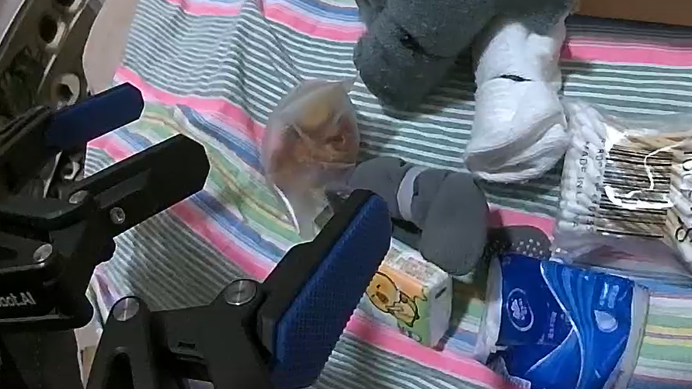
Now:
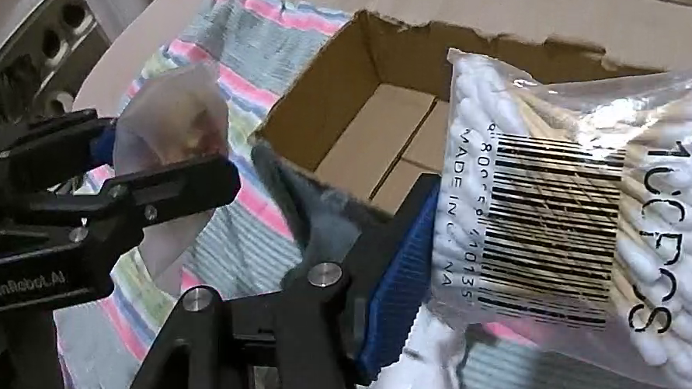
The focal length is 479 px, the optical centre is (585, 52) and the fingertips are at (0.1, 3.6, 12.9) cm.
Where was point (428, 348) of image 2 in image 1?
[529, 65]
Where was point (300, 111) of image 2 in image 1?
out of view
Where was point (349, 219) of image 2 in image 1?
out of view
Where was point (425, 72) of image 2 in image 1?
out of view
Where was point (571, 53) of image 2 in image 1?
out of view
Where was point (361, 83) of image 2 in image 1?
out of view
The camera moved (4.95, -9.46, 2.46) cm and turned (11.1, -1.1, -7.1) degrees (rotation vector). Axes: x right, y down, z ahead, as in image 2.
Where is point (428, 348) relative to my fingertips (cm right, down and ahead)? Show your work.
Same point in image 1: (529, 65)
Lens distortion: too large to triangulate
Estimated depth ≈ 18.5 cm
Right of the camera ≈ -7.4 cm
Down from the camera ≈ 13.9 cm
Offset = (right, down, depth) - fingertips = (-7.4, 13.9, 18.5) - (0.1, 3.6, 12.9) = (-7.5, 10.3, 5.6) cm
Is that point where the fingertips would close? no
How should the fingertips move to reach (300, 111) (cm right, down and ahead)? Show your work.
Same point in image 1: out of view, so can't triangulate
Estimated depth ≈ 26.7 cm
Right of the camera ≈ -18.3 cm
Down from the camera ≈ 3.8 cm
Offset = (right, down, depth) - fingertips = (-18.3, 3.8, 26.7) - (0.1, 3.6, 12.9) = (-18.4, 0.2, 13.8) cm
Is that point where the fingertips would close? no
